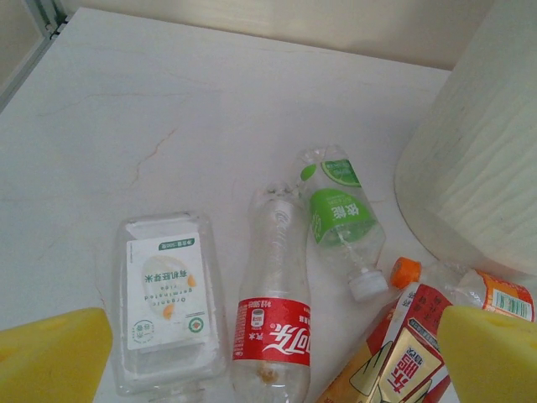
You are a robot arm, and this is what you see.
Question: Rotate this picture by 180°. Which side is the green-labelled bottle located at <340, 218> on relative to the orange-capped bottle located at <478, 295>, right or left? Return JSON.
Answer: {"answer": "right"}

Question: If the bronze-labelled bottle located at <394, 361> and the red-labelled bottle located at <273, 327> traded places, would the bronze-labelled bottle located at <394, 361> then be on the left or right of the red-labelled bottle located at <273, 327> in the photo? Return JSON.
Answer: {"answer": "left"}

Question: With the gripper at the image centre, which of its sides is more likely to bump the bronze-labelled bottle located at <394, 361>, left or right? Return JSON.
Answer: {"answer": "right"}

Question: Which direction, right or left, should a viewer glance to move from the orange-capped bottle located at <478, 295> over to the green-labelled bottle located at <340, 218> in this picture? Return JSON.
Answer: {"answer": "left"}

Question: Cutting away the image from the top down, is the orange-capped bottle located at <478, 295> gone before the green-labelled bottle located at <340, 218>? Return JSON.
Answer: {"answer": "no"}

